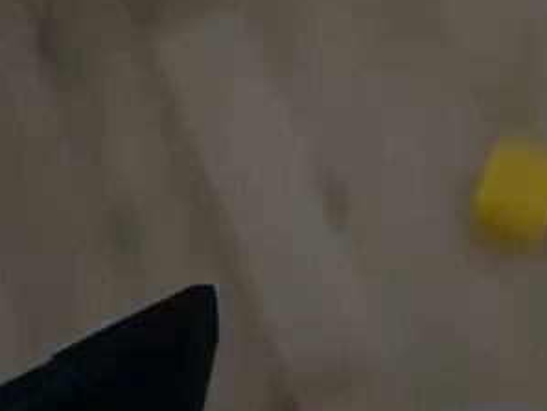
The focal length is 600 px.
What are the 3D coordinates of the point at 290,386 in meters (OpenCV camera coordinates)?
(0.008, 0.073, 0.245)

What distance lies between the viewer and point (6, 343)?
0.886ft

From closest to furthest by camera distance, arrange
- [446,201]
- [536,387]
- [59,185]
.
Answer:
[536,387] → [446,201] → [59,185]

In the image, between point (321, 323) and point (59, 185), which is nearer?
point (321, 323)

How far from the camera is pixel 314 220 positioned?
0.26 meters

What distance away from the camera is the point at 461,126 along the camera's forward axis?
0.26 m

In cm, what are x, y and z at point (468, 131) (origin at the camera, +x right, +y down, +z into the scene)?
(8.9, -3.3, 26.3)

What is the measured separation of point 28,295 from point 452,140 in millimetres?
197

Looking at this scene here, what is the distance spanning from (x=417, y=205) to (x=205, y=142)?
0.10 metres

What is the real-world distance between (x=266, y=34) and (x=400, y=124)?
0.08 metres

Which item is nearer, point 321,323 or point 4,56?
point 321,323

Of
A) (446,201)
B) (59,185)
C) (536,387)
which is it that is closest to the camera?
(536,387)

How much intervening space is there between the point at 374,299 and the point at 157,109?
134mm

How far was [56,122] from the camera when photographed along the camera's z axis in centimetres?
29.7

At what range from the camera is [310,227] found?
262 millimetres

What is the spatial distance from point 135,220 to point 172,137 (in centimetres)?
4.1

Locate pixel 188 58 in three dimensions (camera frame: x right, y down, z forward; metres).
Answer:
(-0.039, -0.071, 0.296)

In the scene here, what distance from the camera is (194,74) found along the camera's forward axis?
0.29 metres

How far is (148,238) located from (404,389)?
0.13m

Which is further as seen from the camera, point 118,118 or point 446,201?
point 118,118

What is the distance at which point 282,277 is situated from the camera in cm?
25.8

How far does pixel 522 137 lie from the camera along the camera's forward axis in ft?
0.85

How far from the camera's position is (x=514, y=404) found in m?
0.23
